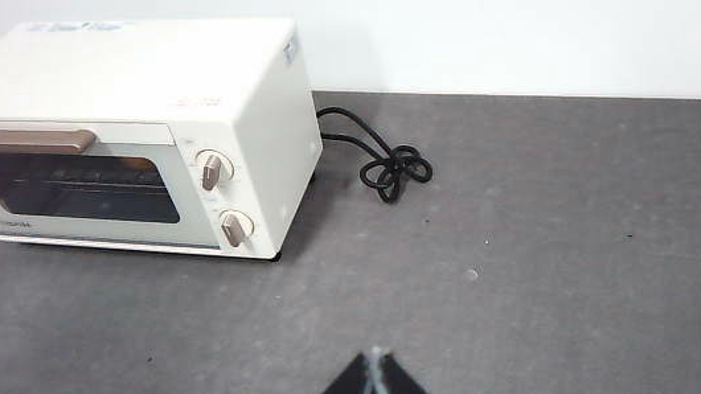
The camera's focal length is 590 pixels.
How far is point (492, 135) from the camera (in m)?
0.836
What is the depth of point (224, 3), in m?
0.892
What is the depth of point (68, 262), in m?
0.727
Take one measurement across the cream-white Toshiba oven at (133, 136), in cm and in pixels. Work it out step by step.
Actual span ≈ 26.9 cm
Opposite edges: (133, 23), (133, 249)
Span in pixels = 249 − 23 = 226 px
